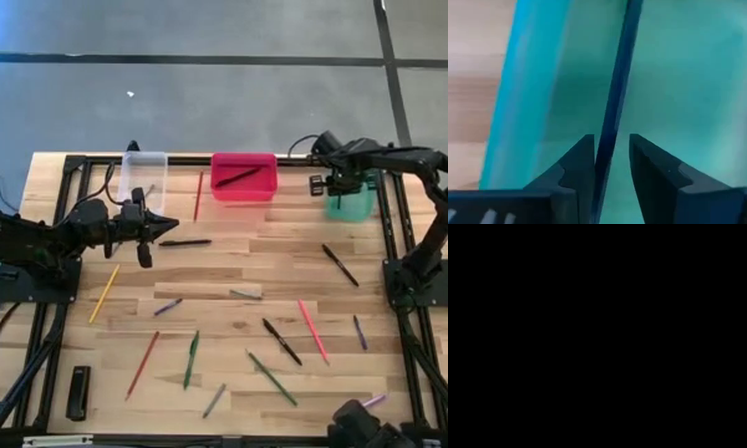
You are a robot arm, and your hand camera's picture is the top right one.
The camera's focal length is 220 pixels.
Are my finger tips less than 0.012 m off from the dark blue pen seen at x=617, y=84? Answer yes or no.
No
